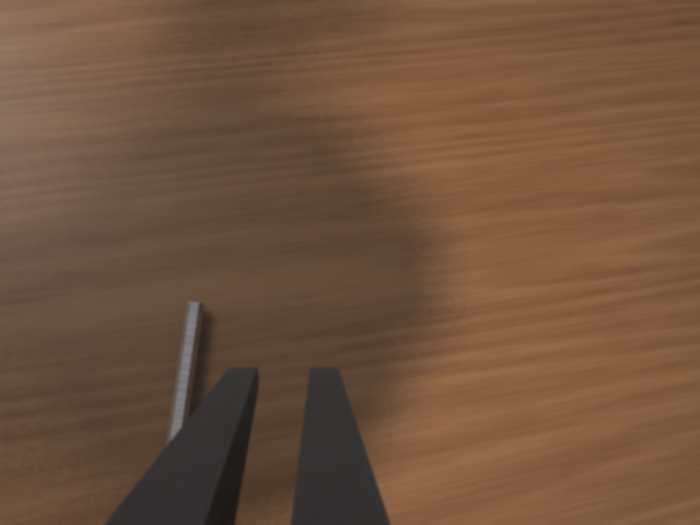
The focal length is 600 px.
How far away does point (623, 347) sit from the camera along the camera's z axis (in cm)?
15.5

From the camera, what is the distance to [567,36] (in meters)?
0.193

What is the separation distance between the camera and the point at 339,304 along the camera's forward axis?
149 millimetres

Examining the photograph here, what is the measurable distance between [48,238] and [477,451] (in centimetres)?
11.4

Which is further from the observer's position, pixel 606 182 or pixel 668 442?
pixel 606 182

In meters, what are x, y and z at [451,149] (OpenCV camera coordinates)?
(0.029, -0.032, 0.171)

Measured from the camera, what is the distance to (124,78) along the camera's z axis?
165 mm

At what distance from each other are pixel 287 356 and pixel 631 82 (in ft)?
0.456

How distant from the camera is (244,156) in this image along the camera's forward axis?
16.1 cm

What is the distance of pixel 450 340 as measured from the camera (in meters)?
0.149

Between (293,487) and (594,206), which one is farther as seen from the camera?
(594,206)

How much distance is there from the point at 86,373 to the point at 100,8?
106 mm

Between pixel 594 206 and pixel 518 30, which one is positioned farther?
pixel 518 30

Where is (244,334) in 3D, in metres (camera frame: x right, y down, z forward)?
(-0.025, 0.017, 0.143)

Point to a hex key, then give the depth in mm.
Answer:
(186, 369), 134 mm

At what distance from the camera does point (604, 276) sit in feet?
0.530

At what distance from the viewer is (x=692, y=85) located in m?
0.192
